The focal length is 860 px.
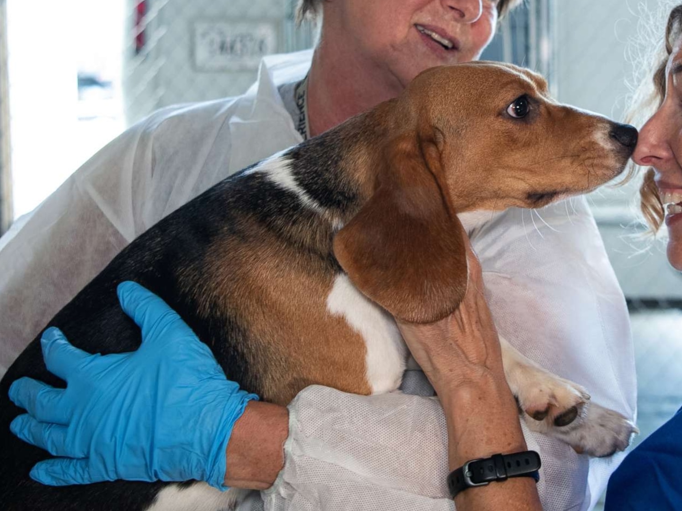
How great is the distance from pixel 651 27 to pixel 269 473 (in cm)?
114

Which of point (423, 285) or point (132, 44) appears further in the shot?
point (132, 44)

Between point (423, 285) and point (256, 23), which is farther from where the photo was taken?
point (256, 23)

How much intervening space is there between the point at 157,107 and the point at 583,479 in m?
4.50

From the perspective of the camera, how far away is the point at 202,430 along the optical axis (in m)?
1.43

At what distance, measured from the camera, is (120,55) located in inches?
207

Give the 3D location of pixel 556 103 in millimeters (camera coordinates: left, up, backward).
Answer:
(-430, 302, -1670)

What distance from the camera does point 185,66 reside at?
535cm

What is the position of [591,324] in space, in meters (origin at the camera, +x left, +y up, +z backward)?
(-0.49, -0.13, -1.64)

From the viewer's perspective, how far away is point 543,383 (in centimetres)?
147

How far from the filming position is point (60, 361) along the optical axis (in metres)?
1.57

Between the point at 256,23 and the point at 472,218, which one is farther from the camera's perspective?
the point at 256,23

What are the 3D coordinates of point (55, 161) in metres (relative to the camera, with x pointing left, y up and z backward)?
(1.65, 0.56, -5.28)

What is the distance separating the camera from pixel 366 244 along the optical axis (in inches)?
54.2

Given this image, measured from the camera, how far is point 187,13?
17.5 ft

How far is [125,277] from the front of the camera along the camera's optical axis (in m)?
1.66

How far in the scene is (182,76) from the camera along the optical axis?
5365 mm

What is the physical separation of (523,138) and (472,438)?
1.94 ft

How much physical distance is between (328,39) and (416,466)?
3.28ft

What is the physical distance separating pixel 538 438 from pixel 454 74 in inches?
26.7

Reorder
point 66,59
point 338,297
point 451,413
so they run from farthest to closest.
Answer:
point 66,59 > point 338,297 > point 451,413

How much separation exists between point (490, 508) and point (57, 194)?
1186 mm

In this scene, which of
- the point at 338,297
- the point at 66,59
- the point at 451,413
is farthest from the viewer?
the point at 66,59
